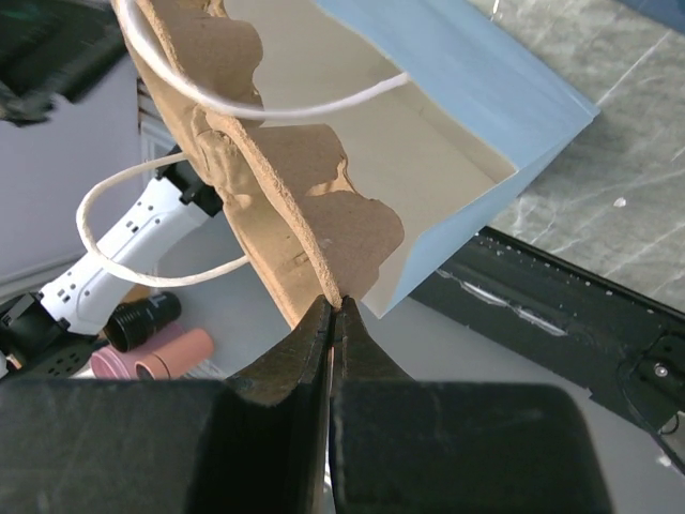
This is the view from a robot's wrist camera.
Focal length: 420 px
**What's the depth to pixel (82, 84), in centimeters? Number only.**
26.6

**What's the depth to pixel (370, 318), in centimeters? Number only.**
59.2

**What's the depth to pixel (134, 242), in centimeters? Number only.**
47.4

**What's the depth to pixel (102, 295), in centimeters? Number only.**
47.2

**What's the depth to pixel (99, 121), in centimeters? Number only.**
67.7

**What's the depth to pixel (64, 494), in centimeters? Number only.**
2.9

